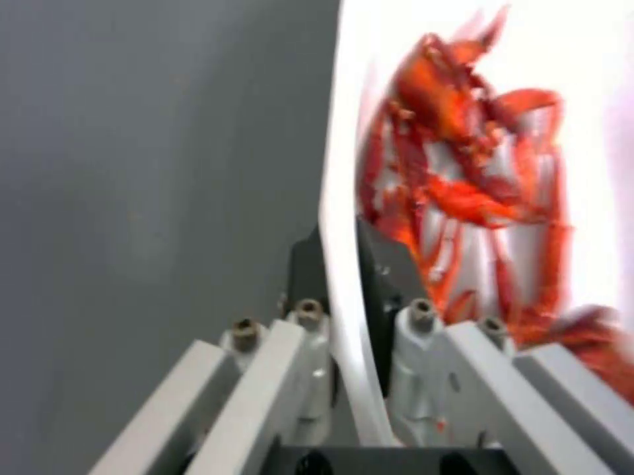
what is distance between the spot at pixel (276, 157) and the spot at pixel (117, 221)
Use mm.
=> 81
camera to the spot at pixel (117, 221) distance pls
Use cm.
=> 14.9
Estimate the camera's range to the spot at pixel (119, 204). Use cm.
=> 15.1
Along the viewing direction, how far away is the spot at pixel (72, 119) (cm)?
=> 15.5
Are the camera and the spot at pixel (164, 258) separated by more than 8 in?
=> Nope.
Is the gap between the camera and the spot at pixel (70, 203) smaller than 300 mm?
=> Yep.
